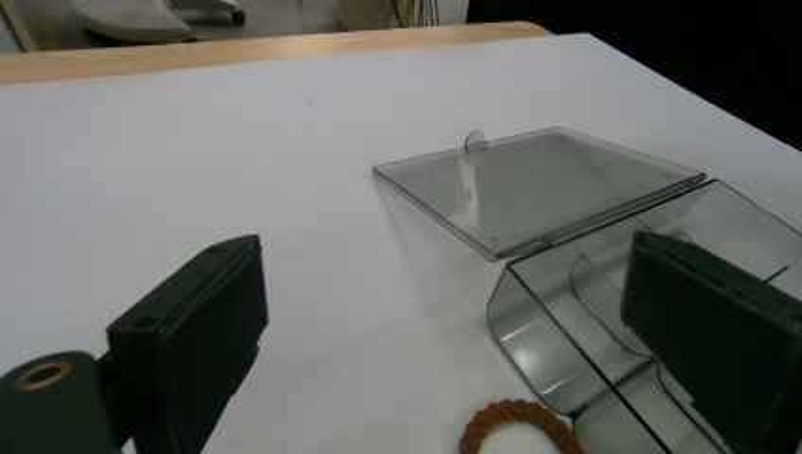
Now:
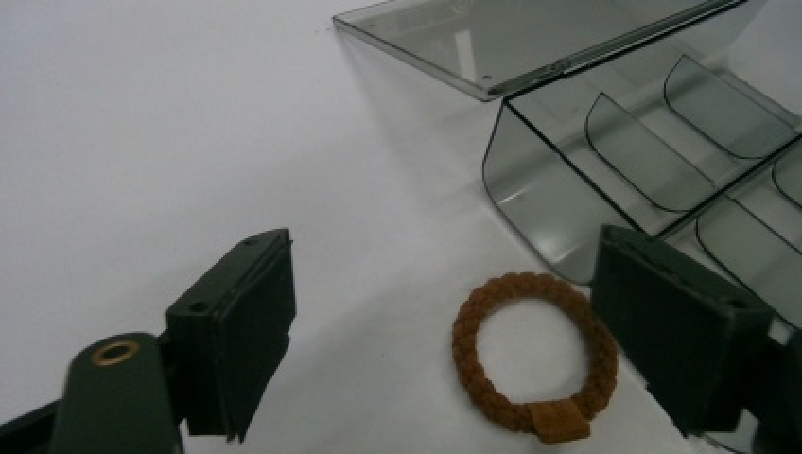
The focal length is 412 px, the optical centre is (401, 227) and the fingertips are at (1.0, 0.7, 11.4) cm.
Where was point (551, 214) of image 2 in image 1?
[540, 351]
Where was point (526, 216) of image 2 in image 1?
[521, 351]
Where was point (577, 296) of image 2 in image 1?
[561, 424]
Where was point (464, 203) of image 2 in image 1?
[470, 334]
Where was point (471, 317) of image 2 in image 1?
[474, 436]
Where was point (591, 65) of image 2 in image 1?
[572, 238]
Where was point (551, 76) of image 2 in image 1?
[542, 247]
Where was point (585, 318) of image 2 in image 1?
[566, 445]
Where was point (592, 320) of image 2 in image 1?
[572, 448]
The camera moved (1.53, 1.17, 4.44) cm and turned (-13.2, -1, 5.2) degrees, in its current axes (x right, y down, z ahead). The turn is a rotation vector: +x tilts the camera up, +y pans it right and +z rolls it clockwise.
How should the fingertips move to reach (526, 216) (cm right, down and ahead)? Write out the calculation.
Match in image 1: (521, 351)
Lens distortion: small
Corrected for the turn = (521, 351) rotated by (13.2, 1, -5.2) degrees = (530, 242)
Parallax in y = 242 − 216 = 26 px
Pixels from centre = 242 − 227 = 15 px
Depth = (focal length × move down − pixels from centre × move ahead) / parallax = (412 × 1.17 − 15 × 4.44) / 26 = (482.04 − 66.6) / 26 = 415.44 / 26 = 16.0 cm
Right of the camera = (x − centre x) × depth / focal length = (526 − 401) × 16.0 / 412 = 4.9 cm
Down from the camera = (y − centre y) × depth / focal length = (216 − 227) × 16.0 / 412 = -0.4 cm
From the fingertips = (right, down, depth) − fingertips = (4.9, -0.4, 16.0) − (1.0, 0.7, 11.4) = (3.9, -1.1, 4.6) cm
Between the fingers? no
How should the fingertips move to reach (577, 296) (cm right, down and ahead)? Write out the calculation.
Match in image 1: (561, 424)
Lens distortion: small
Corrected for the turn = (561, 424) rotated by (13.2, 1, -5.2) degrees = (569, 304)
Parallax in x = 569 − 577 = -8 px, too small to triangulate
Depth by eye ≈ 14.1 cm
Right of the camera = (x − centre x) × depth / focal length = (577 − 401) × 14.1 / 412 = 6.0 cm
Down from the camera = (y − centre y) × depth / focal length = (296 − 227) × 14.1 / 412 = 2.4 cm
From the fingertips = (right, down, depth) − fingertips = (6.0, 2.4, 14.1) − (1.0, 0.7, 11.4) = (5.0, 1.7, 2.7) cm
Between the fingers? no
